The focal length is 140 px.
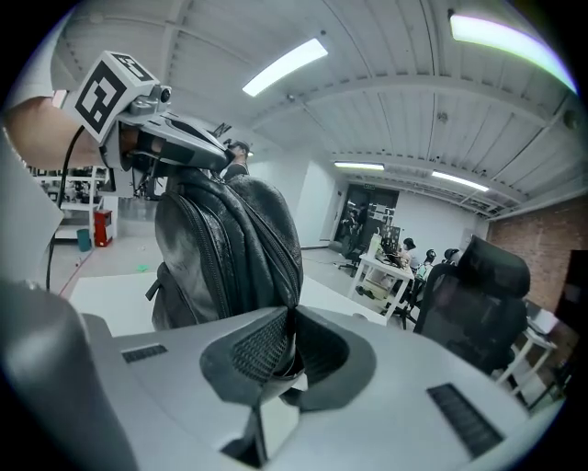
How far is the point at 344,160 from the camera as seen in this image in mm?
3237

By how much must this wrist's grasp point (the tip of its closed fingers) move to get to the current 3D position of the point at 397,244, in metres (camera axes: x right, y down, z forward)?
(1.039, 0.003, 1.075)

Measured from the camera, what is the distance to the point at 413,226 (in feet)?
10.65

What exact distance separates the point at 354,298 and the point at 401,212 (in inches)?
125.35

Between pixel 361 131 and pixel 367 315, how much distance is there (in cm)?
302.2

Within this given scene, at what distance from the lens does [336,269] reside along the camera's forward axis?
3.10 metres

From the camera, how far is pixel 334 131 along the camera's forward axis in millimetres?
2367

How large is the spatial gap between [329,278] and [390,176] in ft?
10.32

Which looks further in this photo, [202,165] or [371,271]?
[371,271]

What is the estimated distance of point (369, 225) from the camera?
4.16 meters

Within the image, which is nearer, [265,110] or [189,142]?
[189,142]

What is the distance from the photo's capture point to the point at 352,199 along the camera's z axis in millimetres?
4539

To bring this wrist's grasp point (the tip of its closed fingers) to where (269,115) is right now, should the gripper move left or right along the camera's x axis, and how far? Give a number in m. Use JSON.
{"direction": "left", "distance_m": 0.424}

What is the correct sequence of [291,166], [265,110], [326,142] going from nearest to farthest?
[265,110], [326,142], [291,166]

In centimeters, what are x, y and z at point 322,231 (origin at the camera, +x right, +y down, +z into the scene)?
(98.3, -23.2, 443.8)

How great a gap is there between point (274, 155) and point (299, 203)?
193.2 centimetres

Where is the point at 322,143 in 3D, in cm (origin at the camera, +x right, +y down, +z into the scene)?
(72.5, -235.6, 300.0)

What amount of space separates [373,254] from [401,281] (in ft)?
2.55

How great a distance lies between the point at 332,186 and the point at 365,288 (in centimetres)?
306.7

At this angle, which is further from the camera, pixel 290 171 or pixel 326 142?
pixel 290 171

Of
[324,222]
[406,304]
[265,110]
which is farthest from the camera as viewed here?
[324,222]

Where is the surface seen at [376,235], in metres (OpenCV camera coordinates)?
(0.911, -0.038, 1.382)

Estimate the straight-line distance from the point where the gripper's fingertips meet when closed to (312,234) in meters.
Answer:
4.01

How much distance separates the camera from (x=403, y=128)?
1.53 metres

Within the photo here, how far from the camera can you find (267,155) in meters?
4.06

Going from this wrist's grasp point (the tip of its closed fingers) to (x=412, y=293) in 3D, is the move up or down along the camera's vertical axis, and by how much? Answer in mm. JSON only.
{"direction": "down", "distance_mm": 616}

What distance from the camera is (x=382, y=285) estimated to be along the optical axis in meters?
2.07
